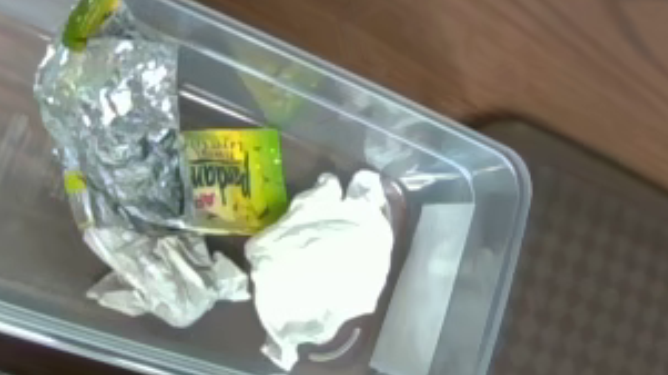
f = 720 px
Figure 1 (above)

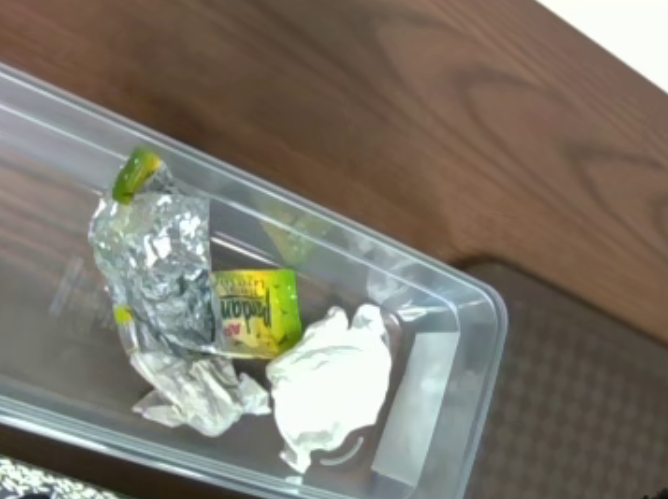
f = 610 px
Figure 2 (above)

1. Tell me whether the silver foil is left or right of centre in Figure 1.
left
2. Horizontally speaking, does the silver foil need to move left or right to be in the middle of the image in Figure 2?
right
